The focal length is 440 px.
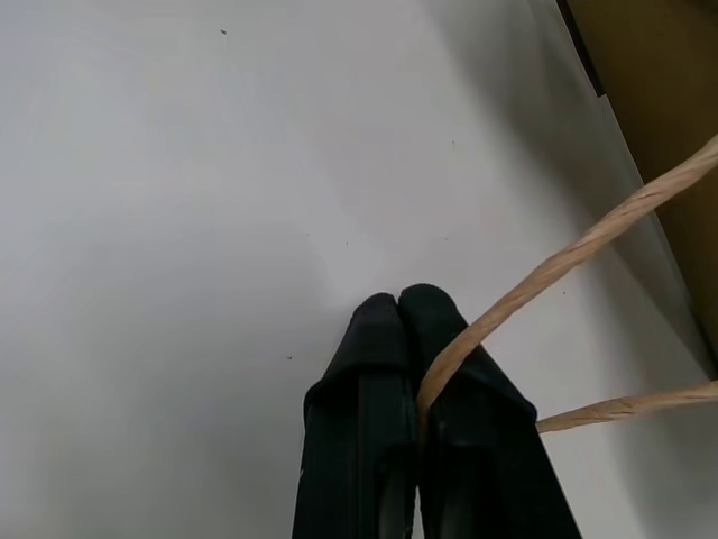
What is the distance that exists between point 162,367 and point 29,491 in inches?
1.18

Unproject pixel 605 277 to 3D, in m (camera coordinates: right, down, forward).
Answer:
(0.085, 0.003, 0.149)

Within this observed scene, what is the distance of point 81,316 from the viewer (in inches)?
3.48

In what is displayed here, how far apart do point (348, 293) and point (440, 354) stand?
4.4 cm

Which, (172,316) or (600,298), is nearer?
(172,316)

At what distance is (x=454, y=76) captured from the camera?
0.480 feet

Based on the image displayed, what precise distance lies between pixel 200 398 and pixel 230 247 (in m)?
0.033

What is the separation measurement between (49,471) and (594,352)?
0.473ft

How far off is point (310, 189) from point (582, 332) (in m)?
0.096

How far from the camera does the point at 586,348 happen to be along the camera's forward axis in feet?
0.452

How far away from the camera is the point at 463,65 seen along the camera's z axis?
5.86 inches

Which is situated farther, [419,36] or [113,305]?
[419,36]

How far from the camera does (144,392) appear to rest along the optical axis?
0.088 m

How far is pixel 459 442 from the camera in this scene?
5.6 centimetres

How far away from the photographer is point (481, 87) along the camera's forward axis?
0.150 m

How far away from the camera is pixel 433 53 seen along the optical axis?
0.477 feet

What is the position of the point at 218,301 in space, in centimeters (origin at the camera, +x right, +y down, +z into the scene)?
(-3.0, 0.7, 9.7)

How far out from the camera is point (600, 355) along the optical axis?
139 mm

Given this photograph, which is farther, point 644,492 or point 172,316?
point 644,492

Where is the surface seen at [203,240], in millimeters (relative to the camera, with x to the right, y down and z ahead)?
(-34, -6, 99)

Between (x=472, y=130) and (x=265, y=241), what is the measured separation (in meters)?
0.081
